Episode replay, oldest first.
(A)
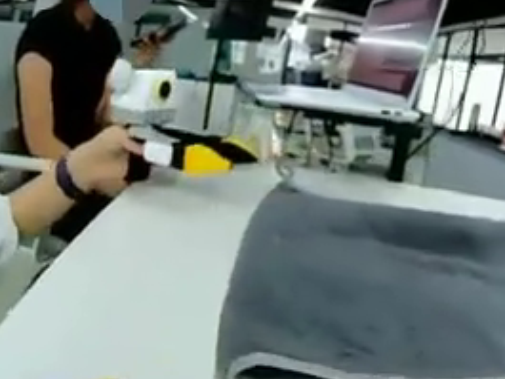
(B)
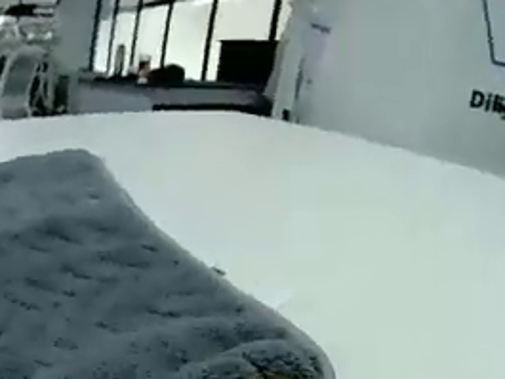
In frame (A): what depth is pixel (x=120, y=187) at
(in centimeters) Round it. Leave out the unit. 50
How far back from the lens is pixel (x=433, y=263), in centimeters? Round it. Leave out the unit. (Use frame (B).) 24
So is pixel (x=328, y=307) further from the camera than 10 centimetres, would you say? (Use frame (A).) Yes.
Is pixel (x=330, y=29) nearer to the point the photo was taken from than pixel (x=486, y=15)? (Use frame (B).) No.
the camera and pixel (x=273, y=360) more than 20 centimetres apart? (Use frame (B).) No.
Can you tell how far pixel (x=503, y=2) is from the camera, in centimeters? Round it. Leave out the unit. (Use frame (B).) 184
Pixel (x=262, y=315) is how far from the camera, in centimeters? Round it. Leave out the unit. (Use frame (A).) 23
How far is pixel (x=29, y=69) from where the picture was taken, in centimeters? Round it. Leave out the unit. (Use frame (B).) 251
